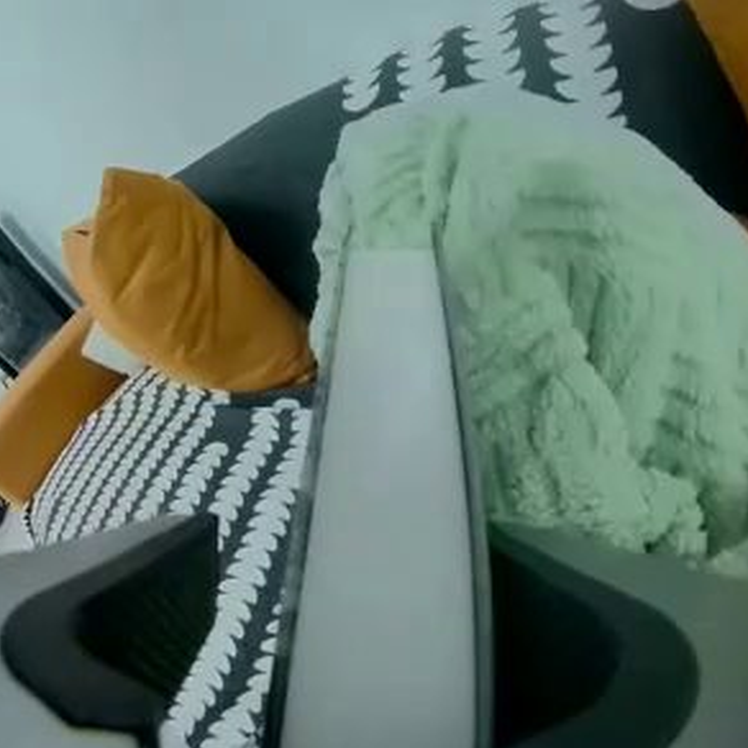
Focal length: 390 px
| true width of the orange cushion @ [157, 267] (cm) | 17.4 |
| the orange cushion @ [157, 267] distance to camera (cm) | 37.4 |
